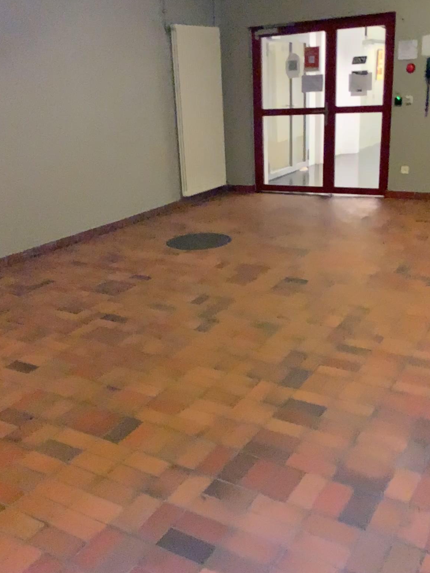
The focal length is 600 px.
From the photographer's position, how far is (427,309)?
13.1 feet

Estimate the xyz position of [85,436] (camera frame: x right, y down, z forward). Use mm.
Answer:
(-591, 684, 2722)

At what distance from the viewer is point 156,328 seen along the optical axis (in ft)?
12.8

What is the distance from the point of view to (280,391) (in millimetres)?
3056

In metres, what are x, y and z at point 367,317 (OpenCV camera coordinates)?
(0.99, 0.20, 3.90)

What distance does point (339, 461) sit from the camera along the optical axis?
8.09ft

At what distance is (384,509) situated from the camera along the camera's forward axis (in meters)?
2.18

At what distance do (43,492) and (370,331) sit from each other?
7.16 ft

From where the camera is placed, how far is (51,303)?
14.6ft

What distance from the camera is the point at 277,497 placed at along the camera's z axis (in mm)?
2264

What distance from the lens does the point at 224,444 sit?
262 centimetres

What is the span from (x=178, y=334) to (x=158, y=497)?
1.59 meters

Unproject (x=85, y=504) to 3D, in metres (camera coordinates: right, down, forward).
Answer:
(-0.50, 0.83, 2.28)

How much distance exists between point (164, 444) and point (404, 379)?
1.30 m

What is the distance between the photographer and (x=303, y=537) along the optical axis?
2.06 m
